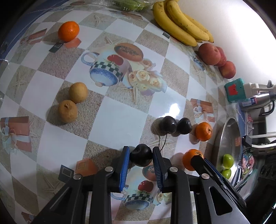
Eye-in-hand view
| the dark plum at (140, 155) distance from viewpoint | 11.8 cm |
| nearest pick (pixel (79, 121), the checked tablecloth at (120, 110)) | Pixel (79, 121) |
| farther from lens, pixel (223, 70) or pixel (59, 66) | Pixel (223, 70) |
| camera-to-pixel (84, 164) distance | 11.3 cm |
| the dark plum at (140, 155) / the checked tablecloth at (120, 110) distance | 6.4 cm |
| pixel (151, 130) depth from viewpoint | 15.3 cm |
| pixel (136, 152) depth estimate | 12.0 cm |
